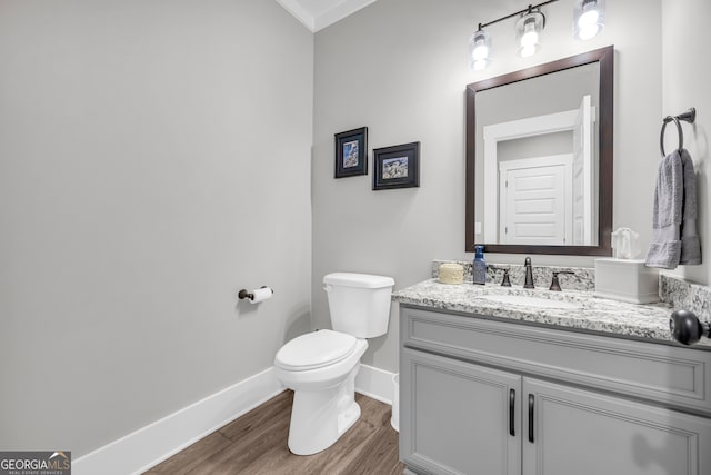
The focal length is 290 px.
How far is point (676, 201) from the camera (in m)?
0.960
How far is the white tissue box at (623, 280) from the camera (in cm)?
110.2
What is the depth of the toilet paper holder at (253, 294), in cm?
177.4
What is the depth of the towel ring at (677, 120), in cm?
98.1
